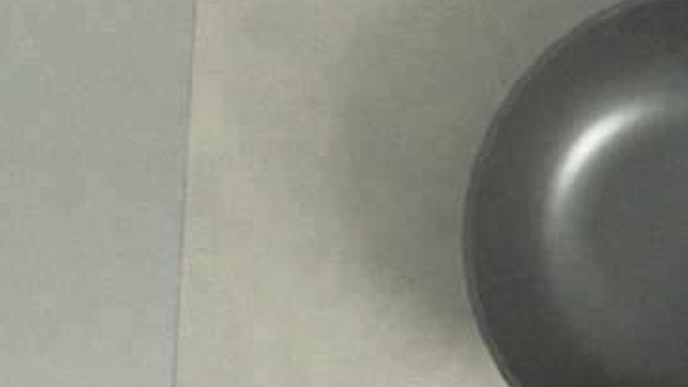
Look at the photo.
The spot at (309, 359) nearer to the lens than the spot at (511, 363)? No.
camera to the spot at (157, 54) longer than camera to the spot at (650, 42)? Yes.
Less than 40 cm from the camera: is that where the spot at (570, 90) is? Yes.
